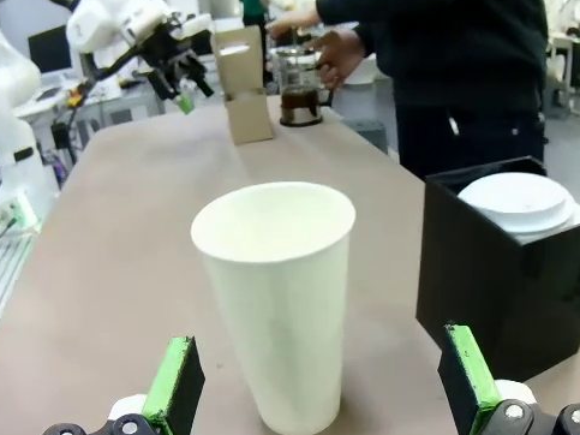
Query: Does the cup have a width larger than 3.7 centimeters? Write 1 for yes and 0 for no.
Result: 1
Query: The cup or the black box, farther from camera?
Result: The black box lies farther out.
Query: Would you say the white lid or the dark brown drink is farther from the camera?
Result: It's the dark brown drink.
